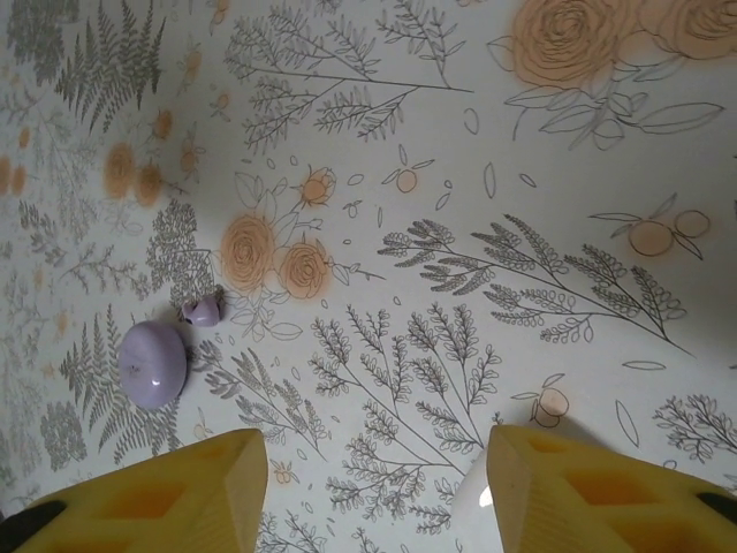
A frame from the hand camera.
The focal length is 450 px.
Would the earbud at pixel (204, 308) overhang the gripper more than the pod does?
No
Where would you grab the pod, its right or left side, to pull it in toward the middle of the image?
Right
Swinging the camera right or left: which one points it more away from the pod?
Right
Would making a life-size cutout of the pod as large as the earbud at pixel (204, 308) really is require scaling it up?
No
